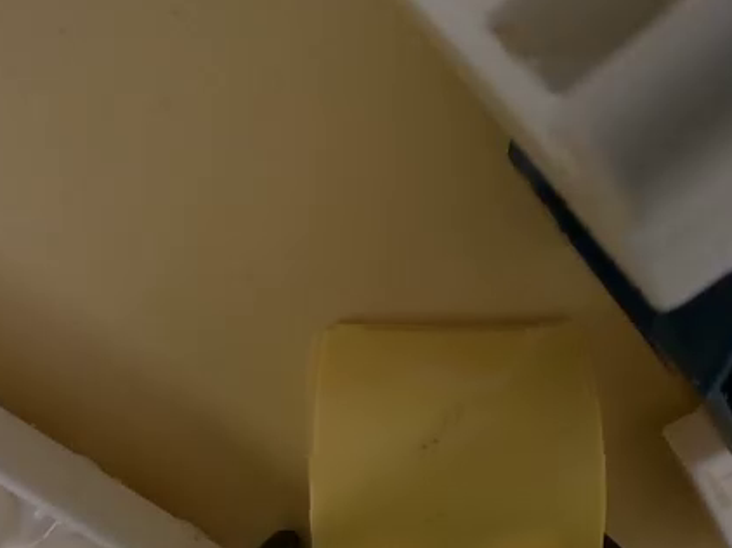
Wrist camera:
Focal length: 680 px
Q: What's the z-distance of pixel column 144, row 276 from the camera? (in mm) Digits only.
A: 86
Q: Along the viewing direction, how far away is pixel column 32, row 344? (in mm) Digits only.
A: 89
Q: How far apart, point to point, are pixel column 392, row 469 and pixel column 66, row 276? (in mm) Digits only.
A: 47
Q: How far away from the viewer does pixel column 392, row 469 sit? (in mm) Digits only.
A: 71
Q: How far from pixel column 144, row 276 is pixel column 212, row 448? (in mm) Digits only.
A: 24
Q: What's the depth to pixel column 66, row 276? (in mm) Digits only.
A: 87
Q: How far back from the lens is pixel column 212, row 448? (in mm) Digits only.
A: 91
